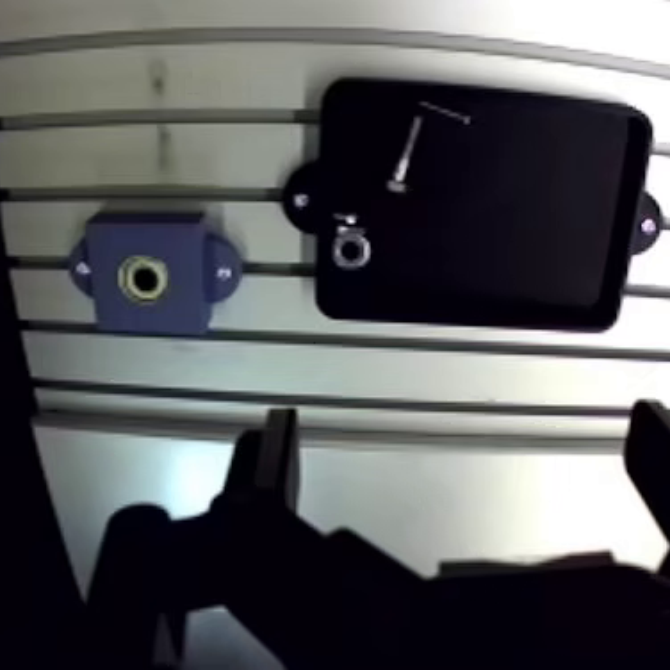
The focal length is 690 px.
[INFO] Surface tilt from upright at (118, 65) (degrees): 90°
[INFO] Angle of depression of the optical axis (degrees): 62°
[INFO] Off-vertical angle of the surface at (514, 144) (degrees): 89°
